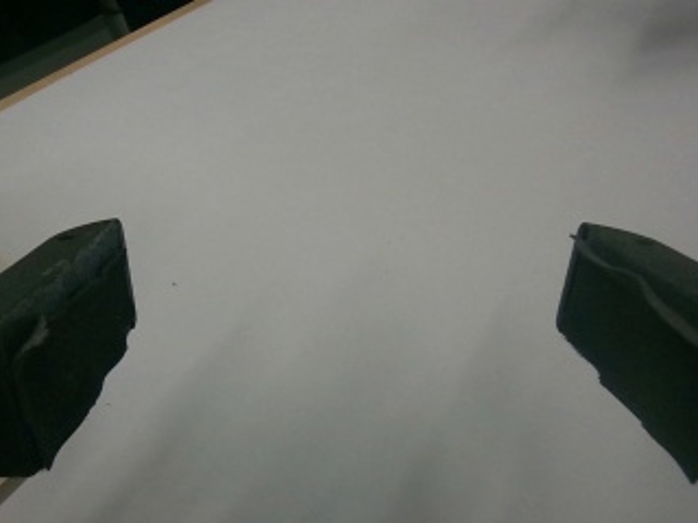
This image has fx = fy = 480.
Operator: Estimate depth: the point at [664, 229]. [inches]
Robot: 7.0 in.
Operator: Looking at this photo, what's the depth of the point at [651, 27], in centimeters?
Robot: 29.7 cm.
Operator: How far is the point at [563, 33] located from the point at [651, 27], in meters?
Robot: 0.047 m.
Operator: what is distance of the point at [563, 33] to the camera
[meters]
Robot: 0.307 m.
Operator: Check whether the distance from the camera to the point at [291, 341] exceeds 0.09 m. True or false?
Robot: True.
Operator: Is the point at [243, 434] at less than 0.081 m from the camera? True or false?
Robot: False.
